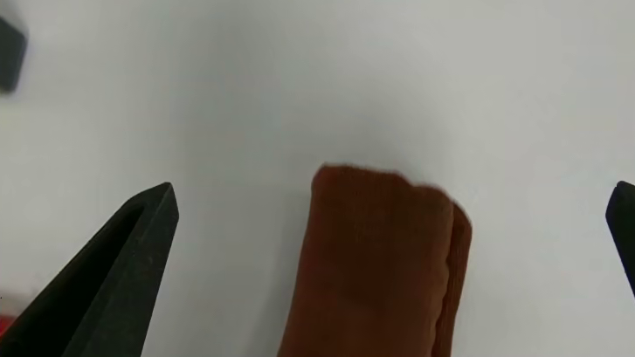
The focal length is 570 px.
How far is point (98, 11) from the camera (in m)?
0.306
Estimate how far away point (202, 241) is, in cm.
29.3
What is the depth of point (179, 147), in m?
0.298
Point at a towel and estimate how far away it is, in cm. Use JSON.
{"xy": [364, 323], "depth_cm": 22.6}
